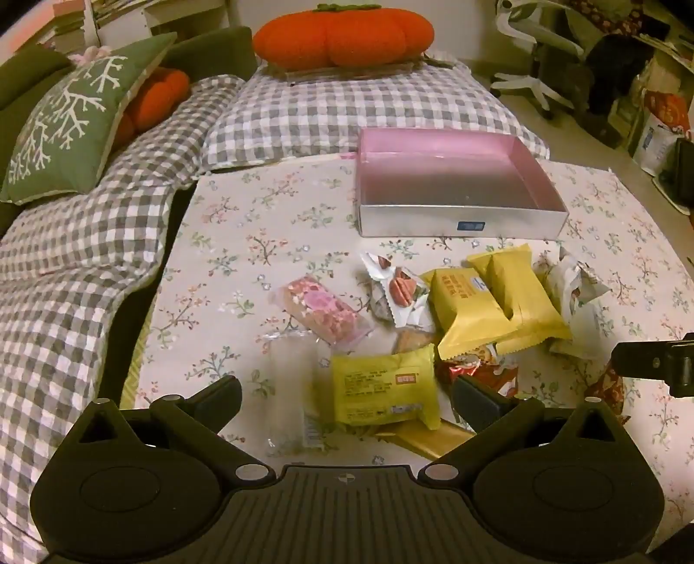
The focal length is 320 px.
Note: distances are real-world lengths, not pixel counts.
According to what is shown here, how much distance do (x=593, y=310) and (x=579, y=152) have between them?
139.7 centimetres

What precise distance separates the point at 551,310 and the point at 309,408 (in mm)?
225

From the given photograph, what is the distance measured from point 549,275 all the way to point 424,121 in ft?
1.06

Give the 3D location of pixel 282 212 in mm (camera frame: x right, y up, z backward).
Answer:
(-85, 113, -400)

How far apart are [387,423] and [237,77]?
81.9 centimetres

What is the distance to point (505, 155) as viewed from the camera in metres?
0.45

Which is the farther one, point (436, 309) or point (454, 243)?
point (454, 243)

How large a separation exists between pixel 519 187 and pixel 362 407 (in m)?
0.39

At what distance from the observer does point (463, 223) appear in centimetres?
33.9

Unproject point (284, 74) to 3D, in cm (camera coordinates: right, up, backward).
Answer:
(-13.8, 48.8, -56.7)

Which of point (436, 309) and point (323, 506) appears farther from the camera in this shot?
point (436, 309)

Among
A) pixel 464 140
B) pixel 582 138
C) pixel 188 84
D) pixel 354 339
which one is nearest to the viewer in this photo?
pixel 354 339

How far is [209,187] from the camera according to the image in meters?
0.44

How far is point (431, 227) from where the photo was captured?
350mm

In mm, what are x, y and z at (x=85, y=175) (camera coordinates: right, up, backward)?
(-419, 200, -361)

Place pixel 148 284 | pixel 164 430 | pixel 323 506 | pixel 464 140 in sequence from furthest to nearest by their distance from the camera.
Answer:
pixel 464 140 → pixel 148 284 → pixel 164 430 → pixel 323 506

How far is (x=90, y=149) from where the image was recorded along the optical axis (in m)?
0.36

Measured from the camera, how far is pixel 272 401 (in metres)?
0.26

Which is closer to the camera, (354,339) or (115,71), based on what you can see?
(354,339)

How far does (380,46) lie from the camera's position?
0.43 metres

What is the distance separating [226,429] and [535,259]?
36.7 centimetres

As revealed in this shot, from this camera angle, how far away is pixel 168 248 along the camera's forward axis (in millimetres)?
377

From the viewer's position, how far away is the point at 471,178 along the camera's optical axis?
0.42 m
